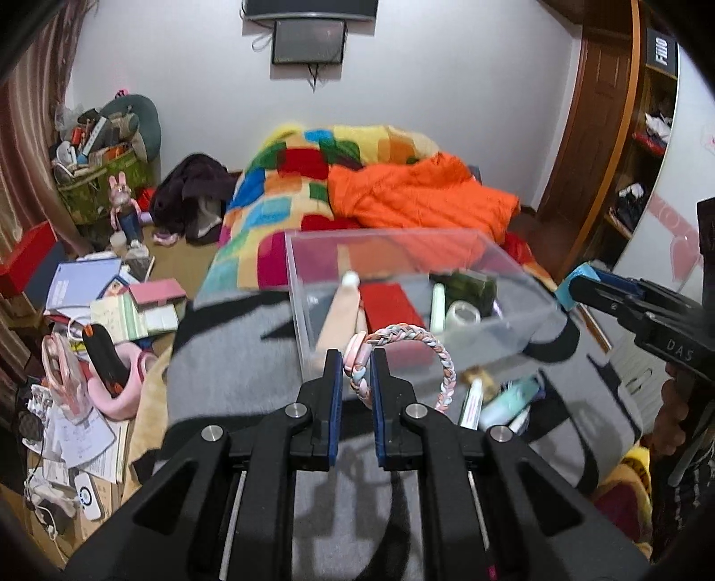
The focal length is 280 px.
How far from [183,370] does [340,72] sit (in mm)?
1703

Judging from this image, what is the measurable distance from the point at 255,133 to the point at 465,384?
5.706ft

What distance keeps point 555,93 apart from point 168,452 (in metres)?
2.788

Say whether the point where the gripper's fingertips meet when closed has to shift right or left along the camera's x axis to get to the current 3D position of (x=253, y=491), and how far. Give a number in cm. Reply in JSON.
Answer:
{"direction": "left", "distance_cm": 2.3}

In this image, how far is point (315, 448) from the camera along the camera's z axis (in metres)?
0.066

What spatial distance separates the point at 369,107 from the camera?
144.2cm

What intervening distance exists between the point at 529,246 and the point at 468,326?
2.060 metres

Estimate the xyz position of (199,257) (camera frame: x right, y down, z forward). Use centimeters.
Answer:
(-49.5, -9.6, 75.3)

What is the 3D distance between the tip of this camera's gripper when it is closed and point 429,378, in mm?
137

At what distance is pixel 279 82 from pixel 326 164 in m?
1.002

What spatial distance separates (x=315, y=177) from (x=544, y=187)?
2294mm

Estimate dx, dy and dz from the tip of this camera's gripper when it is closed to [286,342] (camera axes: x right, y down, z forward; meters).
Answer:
(-0.068, 0.017, 0.120)

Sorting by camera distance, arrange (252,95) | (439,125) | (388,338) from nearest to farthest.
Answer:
(388,338) → (252,95) → (439,125)

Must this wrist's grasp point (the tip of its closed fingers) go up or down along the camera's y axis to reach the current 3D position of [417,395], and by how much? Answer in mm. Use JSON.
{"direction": "down", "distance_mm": 61}

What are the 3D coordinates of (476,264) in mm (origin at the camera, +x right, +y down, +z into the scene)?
(165, -33, 358)

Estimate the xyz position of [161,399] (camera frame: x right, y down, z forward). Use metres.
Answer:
(-0.321, 0.181, 0.337)

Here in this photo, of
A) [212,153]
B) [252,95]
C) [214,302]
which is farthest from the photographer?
[212,153]

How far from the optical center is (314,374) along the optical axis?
176 millimetres

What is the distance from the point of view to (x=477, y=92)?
140.9 cm

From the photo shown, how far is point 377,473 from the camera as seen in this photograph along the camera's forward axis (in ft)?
0.559

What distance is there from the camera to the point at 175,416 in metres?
0.178

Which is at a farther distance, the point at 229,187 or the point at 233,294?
the point at 229,187

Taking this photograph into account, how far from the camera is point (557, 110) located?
1.496 meters

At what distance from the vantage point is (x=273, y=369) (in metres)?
0.229

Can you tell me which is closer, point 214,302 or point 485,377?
point 485,377

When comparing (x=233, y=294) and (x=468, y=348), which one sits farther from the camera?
(x=233, y=294)

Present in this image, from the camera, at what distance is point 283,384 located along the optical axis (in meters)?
0.222
